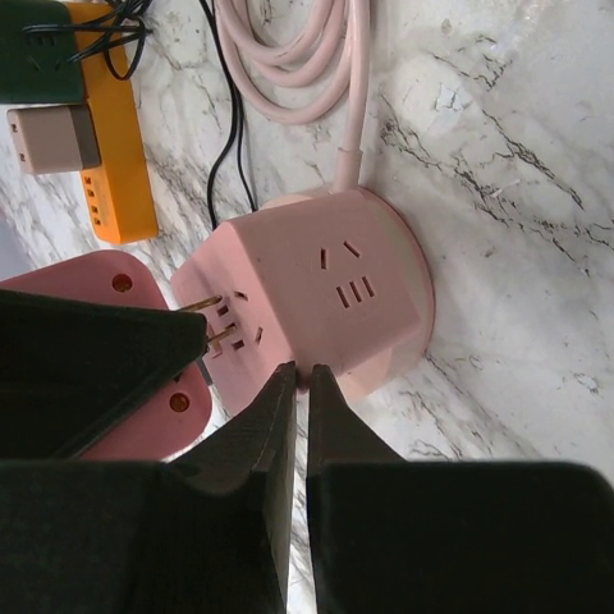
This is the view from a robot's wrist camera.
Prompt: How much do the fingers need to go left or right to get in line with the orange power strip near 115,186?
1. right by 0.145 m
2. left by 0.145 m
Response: 2. left by 0.145 m

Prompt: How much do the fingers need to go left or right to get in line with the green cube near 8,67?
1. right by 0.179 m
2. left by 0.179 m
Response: 2. left by 0.179 m

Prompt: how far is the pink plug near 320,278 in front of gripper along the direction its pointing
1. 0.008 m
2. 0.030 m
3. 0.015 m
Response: 2. 0.030 m

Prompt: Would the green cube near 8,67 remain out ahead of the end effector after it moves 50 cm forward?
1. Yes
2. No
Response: 2. No

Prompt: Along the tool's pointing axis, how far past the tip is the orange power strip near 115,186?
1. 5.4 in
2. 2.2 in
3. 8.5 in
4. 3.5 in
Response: 3. 8.5 in

